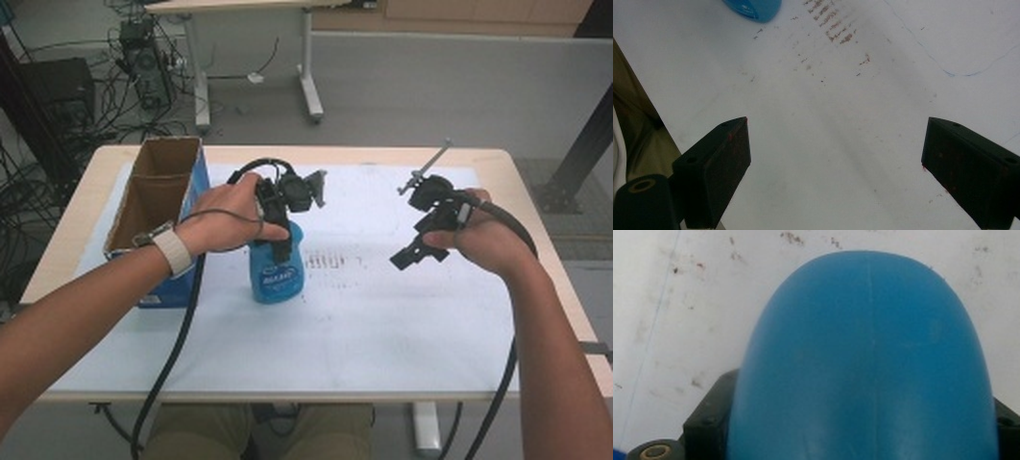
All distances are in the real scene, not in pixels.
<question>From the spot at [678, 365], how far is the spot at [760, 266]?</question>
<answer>about 9.0 cm</answer>
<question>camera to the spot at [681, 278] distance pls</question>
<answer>about 21.4 cm</answer>
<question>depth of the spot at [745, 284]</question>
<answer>about 21.4 cm</answer>
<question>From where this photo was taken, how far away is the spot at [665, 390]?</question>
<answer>about 22.8 cm</answer>
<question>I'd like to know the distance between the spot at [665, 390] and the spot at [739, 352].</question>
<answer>about 6.2 cm</answer>
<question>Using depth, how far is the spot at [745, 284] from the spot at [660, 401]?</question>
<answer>about 10.5 cm</answer>
